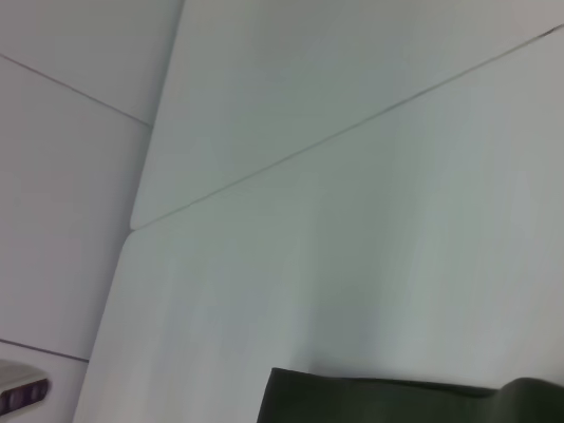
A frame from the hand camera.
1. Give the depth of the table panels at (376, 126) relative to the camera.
It's about 0.539 m away.
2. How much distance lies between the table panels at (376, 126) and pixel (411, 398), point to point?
I'd say 0.237 m.
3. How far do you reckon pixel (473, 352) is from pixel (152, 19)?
~0.919 m
